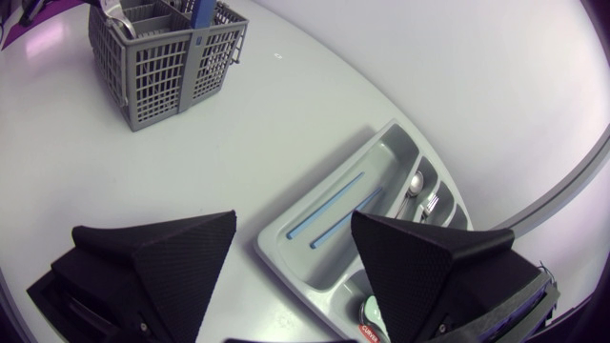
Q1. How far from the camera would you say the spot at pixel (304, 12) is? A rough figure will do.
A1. 60 centimetres.

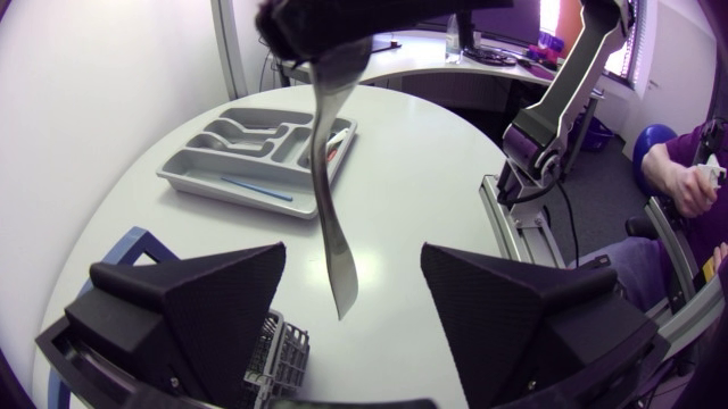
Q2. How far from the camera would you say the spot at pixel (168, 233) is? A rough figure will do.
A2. 37 centimetres.

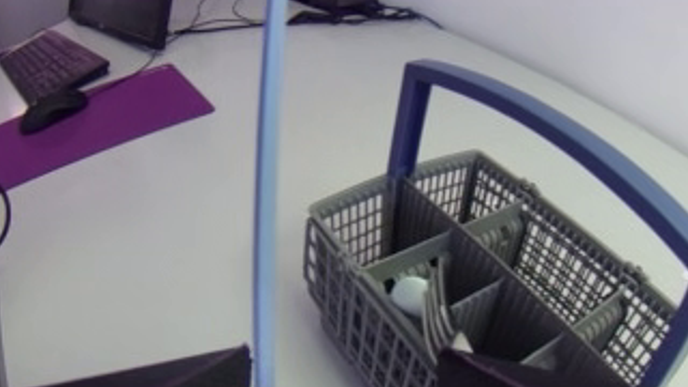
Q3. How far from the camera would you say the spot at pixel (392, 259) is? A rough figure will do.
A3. 30 centimetres.

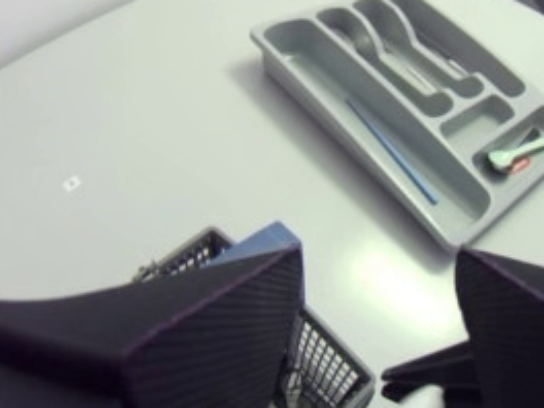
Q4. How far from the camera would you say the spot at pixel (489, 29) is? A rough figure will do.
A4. 69 centimetres.

